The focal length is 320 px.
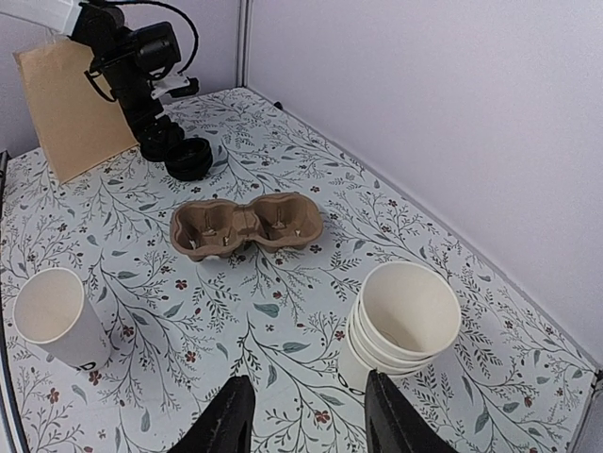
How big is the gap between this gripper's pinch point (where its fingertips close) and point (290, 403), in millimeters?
261

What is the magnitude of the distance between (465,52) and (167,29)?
1.504ft

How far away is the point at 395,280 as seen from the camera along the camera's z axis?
272 millimetres

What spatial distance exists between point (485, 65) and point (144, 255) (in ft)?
1.932

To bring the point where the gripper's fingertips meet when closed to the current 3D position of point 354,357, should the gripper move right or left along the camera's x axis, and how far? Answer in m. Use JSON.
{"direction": "right", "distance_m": 0.042}

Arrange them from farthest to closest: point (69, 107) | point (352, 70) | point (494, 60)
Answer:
1. point (352, 70)
2. point (69, 107)
3. point (494, 60)

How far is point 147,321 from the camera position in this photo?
0.356 m

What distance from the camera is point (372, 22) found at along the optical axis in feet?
1.715

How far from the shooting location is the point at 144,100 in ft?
1.500

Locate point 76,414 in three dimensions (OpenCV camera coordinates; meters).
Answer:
(-0.253, 0.213, 0.253)

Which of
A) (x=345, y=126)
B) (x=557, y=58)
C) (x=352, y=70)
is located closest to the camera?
(x=557, y=58)

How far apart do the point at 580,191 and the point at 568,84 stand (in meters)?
0.155

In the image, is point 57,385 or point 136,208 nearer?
point 57,385

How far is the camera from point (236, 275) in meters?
0.427

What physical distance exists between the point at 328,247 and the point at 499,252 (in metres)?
0.313

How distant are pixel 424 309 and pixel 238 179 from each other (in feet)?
1.348

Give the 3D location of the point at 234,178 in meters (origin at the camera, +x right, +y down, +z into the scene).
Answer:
(-0.126, -0.083, 0.574)

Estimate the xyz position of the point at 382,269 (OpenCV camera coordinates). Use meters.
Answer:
(0.066, 0.037, 0.260)

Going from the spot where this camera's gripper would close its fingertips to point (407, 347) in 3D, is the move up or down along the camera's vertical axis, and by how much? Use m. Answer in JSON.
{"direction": "down", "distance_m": 0.069}

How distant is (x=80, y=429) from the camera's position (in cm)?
24.2

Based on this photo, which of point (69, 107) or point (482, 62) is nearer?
point (482, 62)

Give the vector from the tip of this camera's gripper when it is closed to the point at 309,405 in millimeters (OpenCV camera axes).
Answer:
(6, 145, 219)

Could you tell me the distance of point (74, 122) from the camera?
0.471m

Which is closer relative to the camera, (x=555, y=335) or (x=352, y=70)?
(x=555, y=335)

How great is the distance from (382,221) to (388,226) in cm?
1.4

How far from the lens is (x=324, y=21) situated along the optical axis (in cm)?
60.7

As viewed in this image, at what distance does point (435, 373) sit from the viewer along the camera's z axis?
35.0 centimetres
